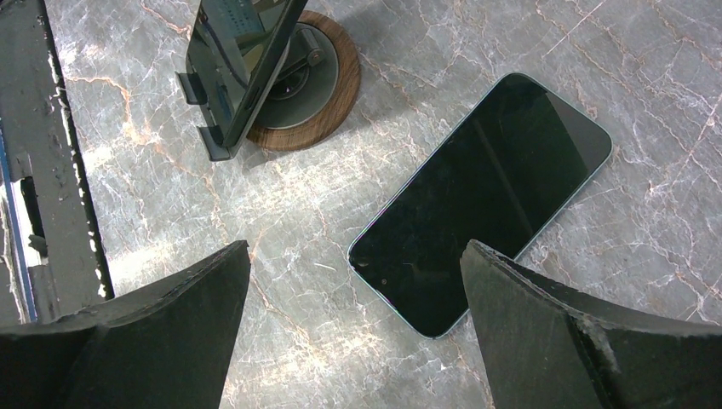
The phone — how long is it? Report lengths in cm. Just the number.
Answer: 14.5
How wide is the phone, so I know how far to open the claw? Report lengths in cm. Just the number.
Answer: 7.0
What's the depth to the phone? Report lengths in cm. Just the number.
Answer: 19.9
